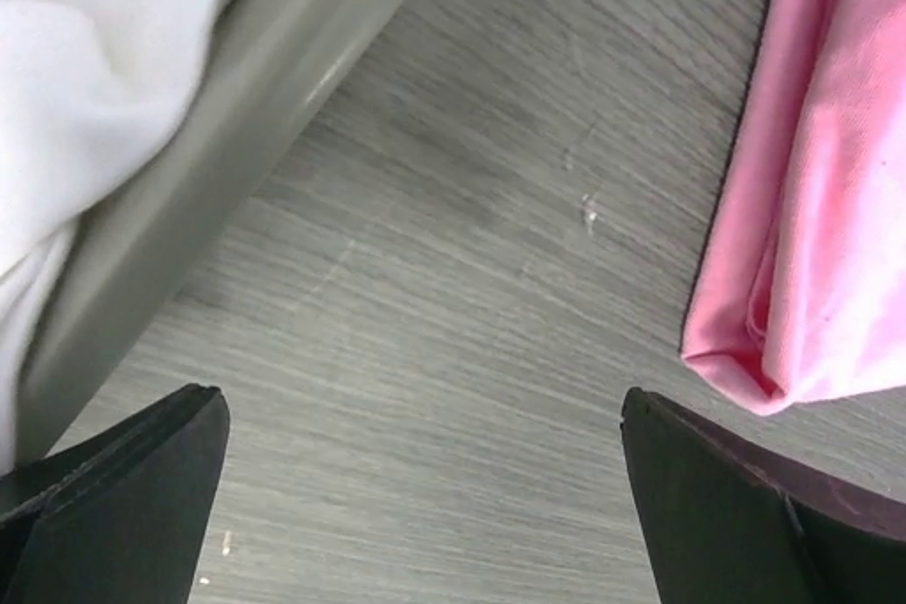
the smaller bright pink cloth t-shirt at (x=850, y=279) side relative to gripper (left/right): Right
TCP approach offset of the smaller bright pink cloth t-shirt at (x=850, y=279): 4.3 centimeters
